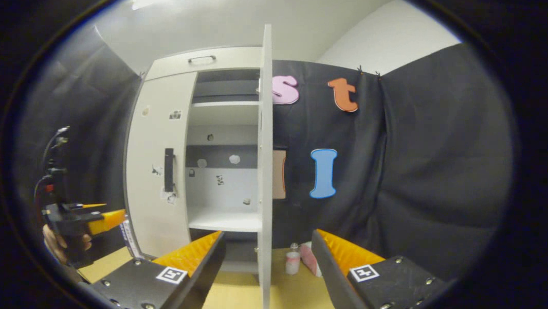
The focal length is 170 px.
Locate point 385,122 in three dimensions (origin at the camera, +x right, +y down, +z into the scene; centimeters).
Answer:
(71.5, -24.2, 86.3)

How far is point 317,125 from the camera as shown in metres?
0.878

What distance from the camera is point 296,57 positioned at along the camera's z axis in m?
2.039

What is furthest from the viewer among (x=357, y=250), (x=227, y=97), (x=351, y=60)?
(x=351, y=60)

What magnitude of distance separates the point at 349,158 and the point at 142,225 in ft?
3.432

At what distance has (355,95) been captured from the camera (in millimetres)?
910

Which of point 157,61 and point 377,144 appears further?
point 377,144

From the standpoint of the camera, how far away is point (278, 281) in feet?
1.642

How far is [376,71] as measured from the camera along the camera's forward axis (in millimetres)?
959

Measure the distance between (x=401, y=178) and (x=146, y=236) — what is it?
122.4 cm

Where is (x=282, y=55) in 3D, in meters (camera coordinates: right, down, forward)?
(0.135, -1.629, 1.982)

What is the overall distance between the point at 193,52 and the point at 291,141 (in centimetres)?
69.4

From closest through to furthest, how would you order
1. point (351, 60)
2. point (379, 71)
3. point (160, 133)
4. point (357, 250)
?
point (357, 250), point (160, 133), point (379, 71), point (351, 60)

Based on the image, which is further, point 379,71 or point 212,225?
point 379,71

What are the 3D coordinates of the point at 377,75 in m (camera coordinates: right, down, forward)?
(0.774, -0.684, 0.917)

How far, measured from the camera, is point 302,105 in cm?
89.7

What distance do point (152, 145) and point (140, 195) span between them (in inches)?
7.58

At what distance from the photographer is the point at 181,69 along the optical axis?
480 millimetres

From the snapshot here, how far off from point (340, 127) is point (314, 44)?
69.59 inches

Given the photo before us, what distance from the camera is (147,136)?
423 millimetres

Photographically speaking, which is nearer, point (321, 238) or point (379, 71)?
point (321, 238)

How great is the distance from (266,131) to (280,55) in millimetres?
2363

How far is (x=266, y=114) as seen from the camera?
0.243 m
